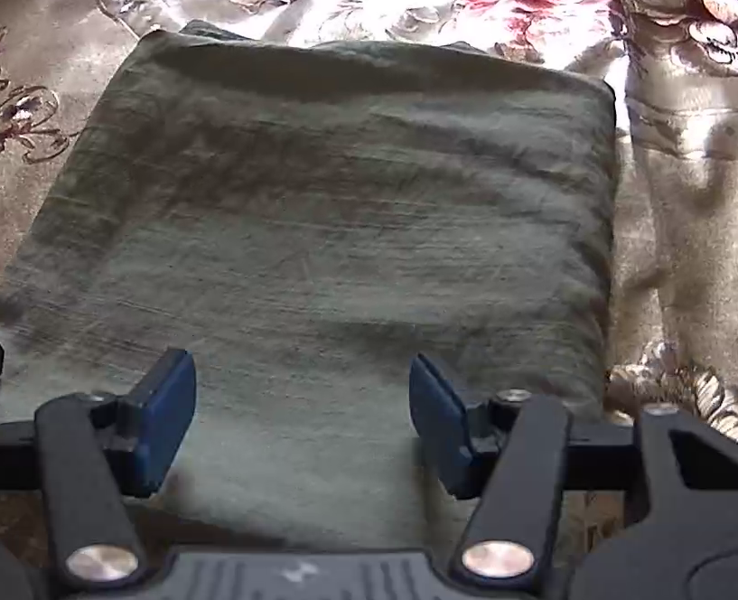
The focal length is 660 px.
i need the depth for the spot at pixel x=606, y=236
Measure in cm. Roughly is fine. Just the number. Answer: 21
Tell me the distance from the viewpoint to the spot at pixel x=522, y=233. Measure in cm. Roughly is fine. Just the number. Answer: 21
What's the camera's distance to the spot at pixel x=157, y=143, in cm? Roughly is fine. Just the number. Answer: 23
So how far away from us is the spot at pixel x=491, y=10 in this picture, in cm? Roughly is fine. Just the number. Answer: 34
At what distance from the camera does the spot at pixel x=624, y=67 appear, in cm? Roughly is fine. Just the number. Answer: 29
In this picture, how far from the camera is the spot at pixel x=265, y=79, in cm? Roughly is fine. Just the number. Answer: 25
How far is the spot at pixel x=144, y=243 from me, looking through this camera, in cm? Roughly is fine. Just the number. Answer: 22
